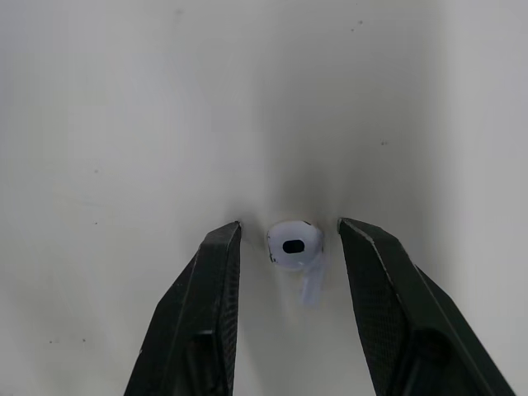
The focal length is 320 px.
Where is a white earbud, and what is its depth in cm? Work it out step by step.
Position in the image: (294, 241)
Edge pixels: (274, 263), (322, 262)
Size in pixels = √((322 - 274)² + (263 - 262)²) = 48 px
Real size ≈ 1.6 cm
Distance = focal length · real size / size in pixels = 320 · 1.6 / 48 = 10.7 cm
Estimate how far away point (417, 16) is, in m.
0.084
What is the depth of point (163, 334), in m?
0.060
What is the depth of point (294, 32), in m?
0.085
